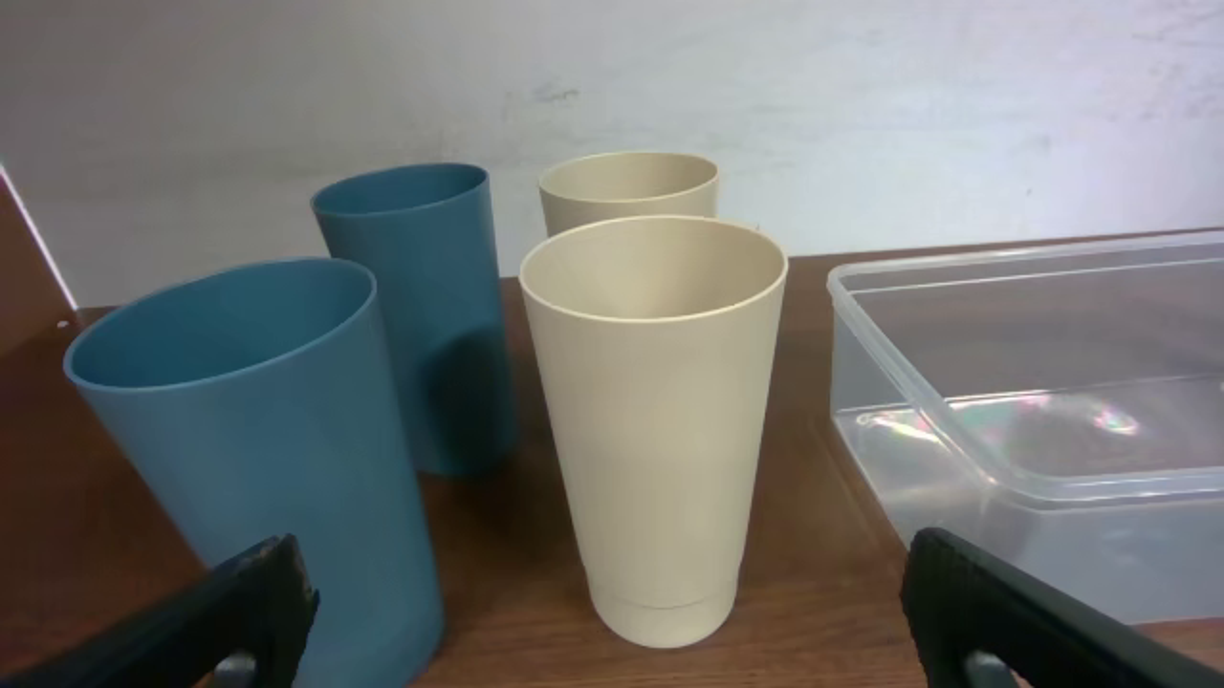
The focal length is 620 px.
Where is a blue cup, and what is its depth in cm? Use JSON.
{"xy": [406, 216], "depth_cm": 28.2}
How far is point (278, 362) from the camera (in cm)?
16.7
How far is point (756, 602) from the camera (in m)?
0.286
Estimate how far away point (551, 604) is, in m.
0.293
